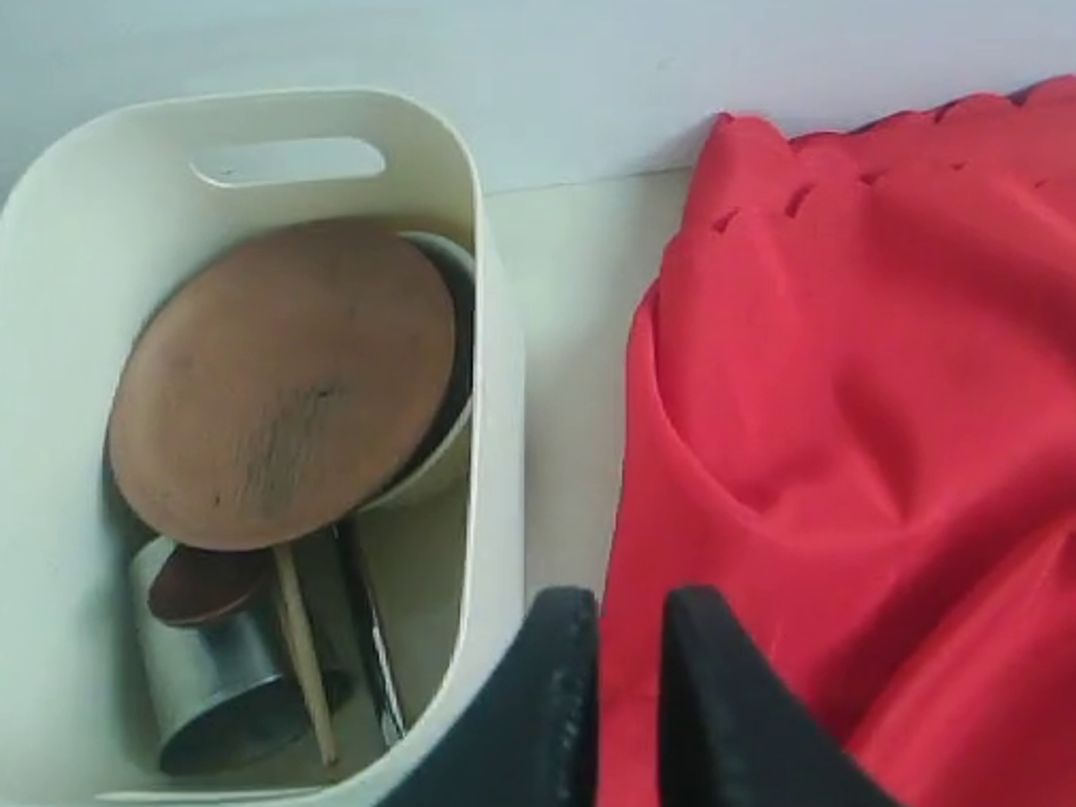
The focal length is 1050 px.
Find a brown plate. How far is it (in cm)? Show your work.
Position in the image: (284, 382)
Edges: (121, 493), (442, 280)
Span in the image = √((442 - 121)² + (493 - 280)²) = 385 px
Physical span ≈ 14.9 cm
Distance from the camera = focal length · physical span / span in the image = 1050 · 14.9 / 385 = 40.6 cm
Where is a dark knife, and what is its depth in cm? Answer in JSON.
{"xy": [369, 637], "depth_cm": 42.2}
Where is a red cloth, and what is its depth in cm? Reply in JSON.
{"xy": [949, 437], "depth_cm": 41.8}
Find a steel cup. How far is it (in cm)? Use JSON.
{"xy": [214, 693], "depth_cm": 37.4}
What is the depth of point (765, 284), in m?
0.46
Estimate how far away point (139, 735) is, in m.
0.41
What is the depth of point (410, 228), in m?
0.45
